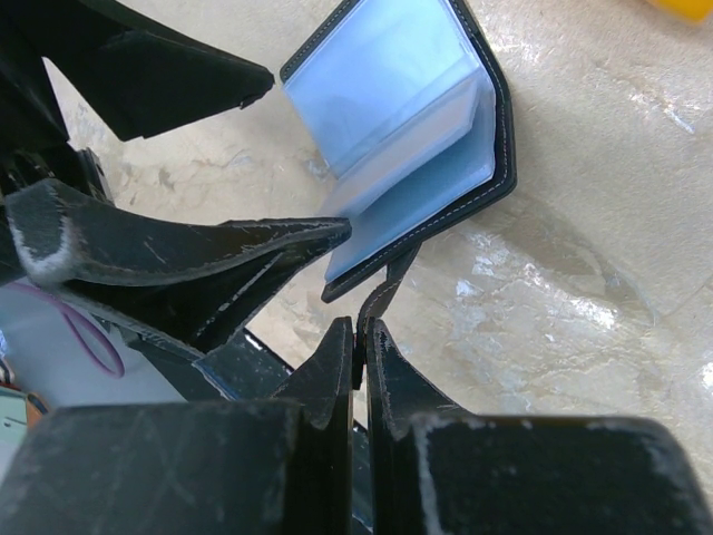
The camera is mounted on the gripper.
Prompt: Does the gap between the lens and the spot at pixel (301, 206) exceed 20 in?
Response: no

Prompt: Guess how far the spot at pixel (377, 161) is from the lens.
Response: approx. 19.5 cm

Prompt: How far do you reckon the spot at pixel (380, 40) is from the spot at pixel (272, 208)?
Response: approx. 12.7 cm

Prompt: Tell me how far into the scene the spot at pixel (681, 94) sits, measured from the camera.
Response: approx. 15.7 cm

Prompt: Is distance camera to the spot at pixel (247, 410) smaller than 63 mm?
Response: yes

